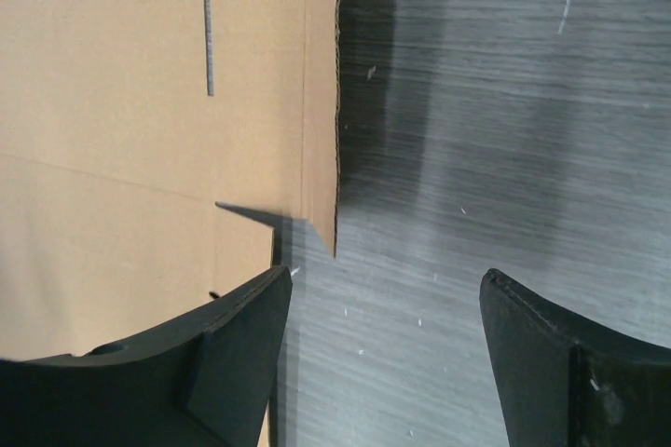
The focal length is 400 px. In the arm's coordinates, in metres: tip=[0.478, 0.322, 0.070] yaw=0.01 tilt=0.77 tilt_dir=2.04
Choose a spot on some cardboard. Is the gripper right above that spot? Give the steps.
Cardboard: pixel (127, 148)
Where the gripper would land: (424, 247)
Offset right in the picture ≈ -0.199 m
Offset up in the picture ≈ 0.047 m
Picture right, in the arm's axes = (cos(yaw), sin(yaw)) = (cos(0.01), sin(0.01)) = (1.000, 0.010)
Picture up, in the arm's axes = (-sin(yaw), cos(yaw)) = (-0.010, 1.000)
Move = offset right × picture right + offset up × picture up = -0.199 × (1.000, 0.010) + 0.047 × (-0.010, 1.000) = (-0.199, 0.045) m
Goal = tip + move = (0.478, 0.322) + (-0.199, 0.045) = (0.279, 0.367) m
Length of the move = √((-0.199)² + 0.045²) = 0.204 m
Lined up (within 0.02 m)? 0.204 ≥ 0.02, so no
